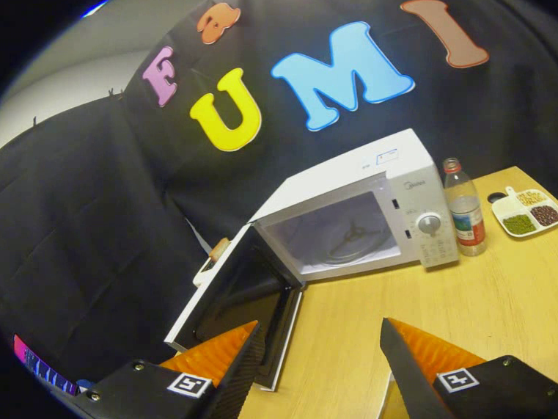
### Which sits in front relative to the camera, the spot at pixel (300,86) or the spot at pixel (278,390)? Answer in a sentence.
The spot at pixel (278,390) is nearer.

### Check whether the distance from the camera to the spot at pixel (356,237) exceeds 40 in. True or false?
false

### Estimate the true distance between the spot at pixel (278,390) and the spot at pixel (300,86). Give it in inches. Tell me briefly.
Around 34.3 in, point to point.

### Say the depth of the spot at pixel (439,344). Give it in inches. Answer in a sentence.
Its depth is about 3.2 in.

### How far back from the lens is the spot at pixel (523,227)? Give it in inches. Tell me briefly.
Roughly 11.5 in from the viewpoint.

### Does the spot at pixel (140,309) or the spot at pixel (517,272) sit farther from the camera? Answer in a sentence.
The more distant is the spot at pixel (140,309).

